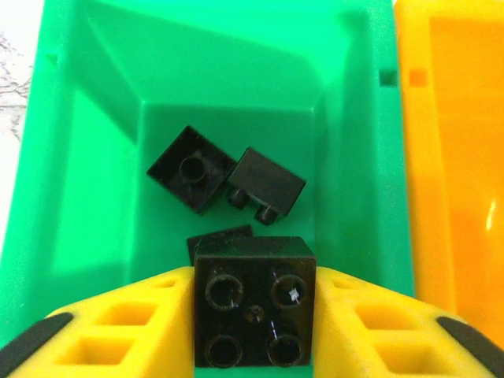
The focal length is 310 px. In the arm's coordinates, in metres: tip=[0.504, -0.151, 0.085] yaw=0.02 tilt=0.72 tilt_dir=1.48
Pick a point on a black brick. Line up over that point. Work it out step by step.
Black brick: pixel (253, 291)
Spot straight below the gripper: (254, 283)
Error right in the image ≈ -0.001 m
Error up in the image ≈ 0.000 m
Image right, in the arm's axes = (cos(yaw), sin(yaw)) = (cos(0.02), sin(0.02)) = (1.000, 0.020)
Image up, in the arm's axes = (-sin(yaw), cos(yaw)) = (-0.020, 1.000)
Move = error right * image right + error up * image up = -0.001 * (1.000, 0.020) + 0.000 * (-0.020, 1.000) = (-0.001, 0.000) m
New position = tip + move = (0.504, -0.151) + (-0.001, 0.000) = (0.503, -0.151) m
Length of the move = sqrt((-0.001)^2 + 0.000^2) = 0.001 m
Lined up to begin with (within 0.02 m)? 0.001 < 0.02, so yes
